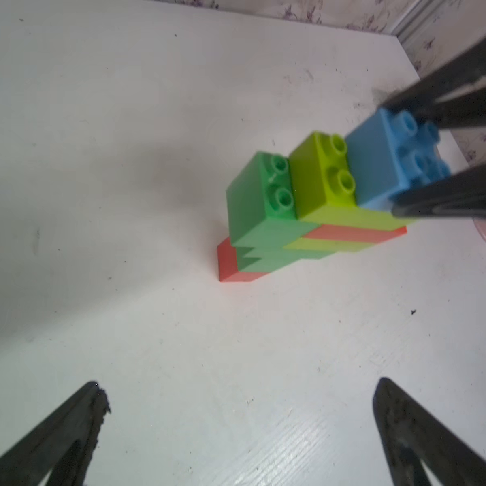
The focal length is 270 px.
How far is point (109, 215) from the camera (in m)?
0.22
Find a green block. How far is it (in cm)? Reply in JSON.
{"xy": [264, 225], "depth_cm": 12.7}
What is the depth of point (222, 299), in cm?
23.9
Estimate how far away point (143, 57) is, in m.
0.28
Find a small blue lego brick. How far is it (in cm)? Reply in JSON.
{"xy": [394, 163], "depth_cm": 10.5}
